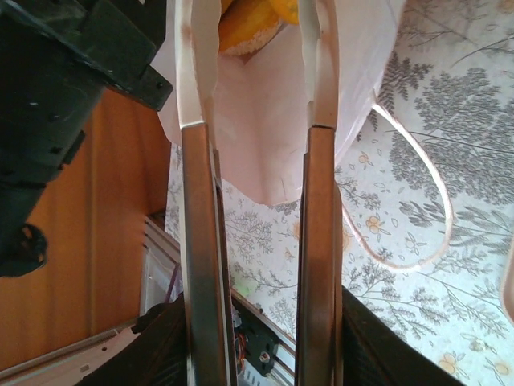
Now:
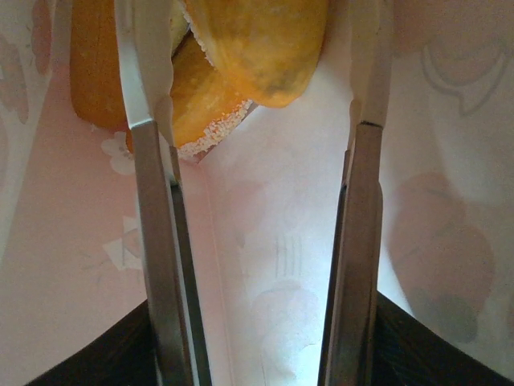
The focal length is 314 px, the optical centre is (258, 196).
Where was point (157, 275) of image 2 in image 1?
on the gripper
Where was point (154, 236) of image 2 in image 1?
moved
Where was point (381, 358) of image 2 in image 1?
on the gripper
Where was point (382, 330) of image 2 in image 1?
on the gripper
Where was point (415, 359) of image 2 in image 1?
on the gripper
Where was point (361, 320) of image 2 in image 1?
on the gripper
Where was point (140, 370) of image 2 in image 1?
on the gripper
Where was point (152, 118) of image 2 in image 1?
moved
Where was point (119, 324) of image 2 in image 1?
on the gripper
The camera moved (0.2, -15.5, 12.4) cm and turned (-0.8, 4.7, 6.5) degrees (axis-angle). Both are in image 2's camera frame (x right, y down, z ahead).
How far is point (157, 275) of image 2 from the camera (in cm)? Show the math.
Match in image 1: it moves with the camera, so can't triangulate
Depth ≈ 7.5 cm
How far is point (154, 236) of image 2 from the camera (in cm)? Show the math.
Match in image 1: it moved, so can't triangulate
Depth ≈ 7.7 cm
